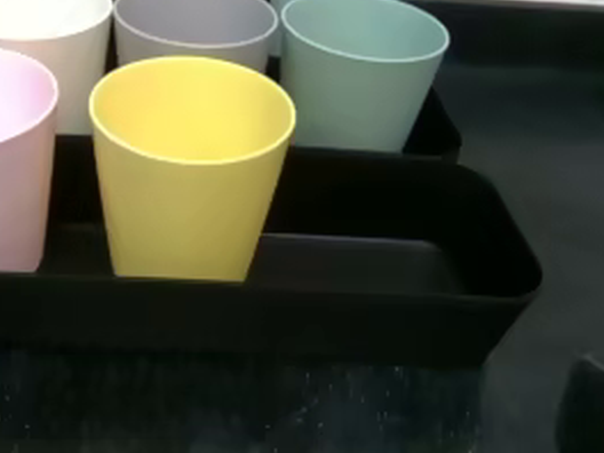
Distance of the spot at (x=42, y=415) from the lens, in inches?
Approximately 10.2 inches.

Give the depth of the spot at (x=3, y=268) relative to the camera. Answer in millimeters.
Approximately 275 millimeters.

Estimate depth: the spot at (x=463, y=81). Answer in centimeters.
Approximately 52.7 centimeters.

